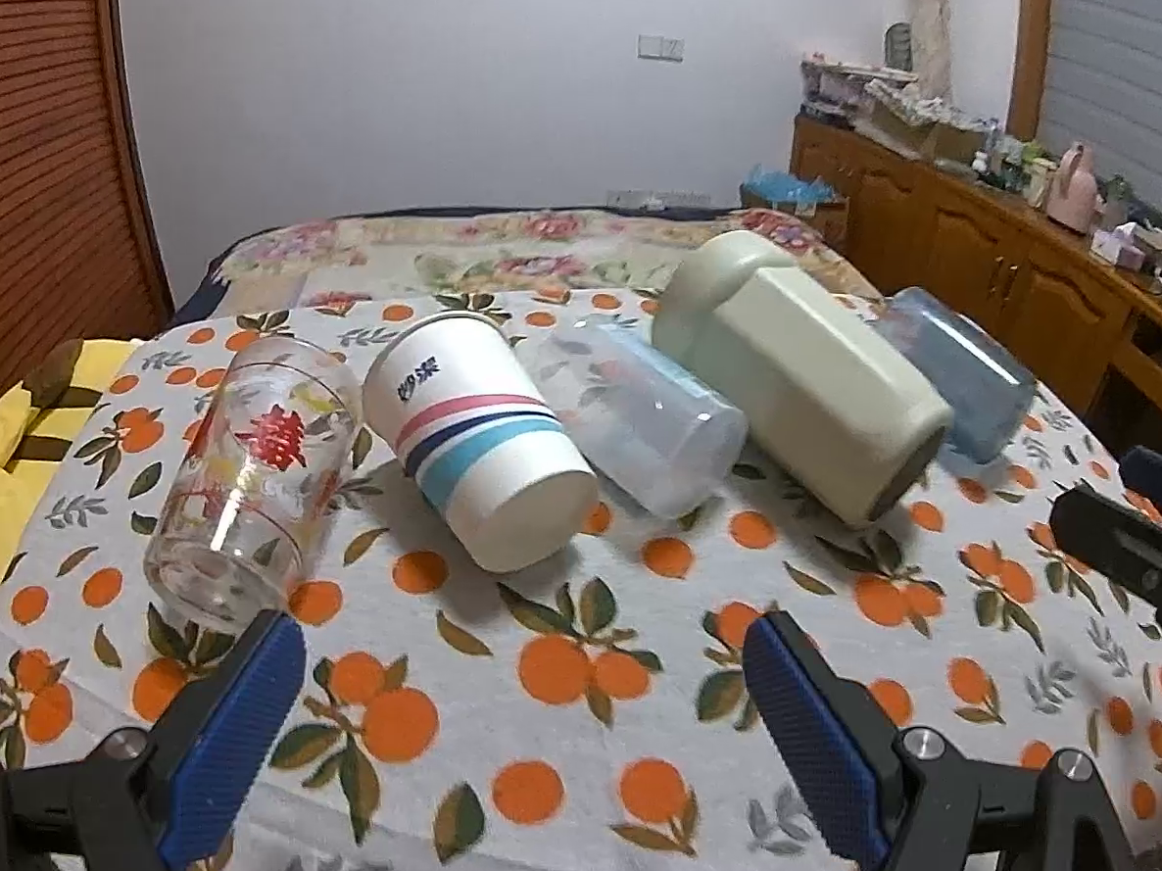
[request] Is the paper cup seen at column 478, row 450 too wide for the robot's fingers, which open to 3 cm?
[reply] Yes
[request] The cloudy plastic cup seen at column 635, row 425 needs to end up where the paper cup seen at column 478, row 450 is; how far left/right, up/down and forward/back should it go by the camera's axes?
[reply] Left 5.7 cm, down 1.0 cm and back 3.0 cm
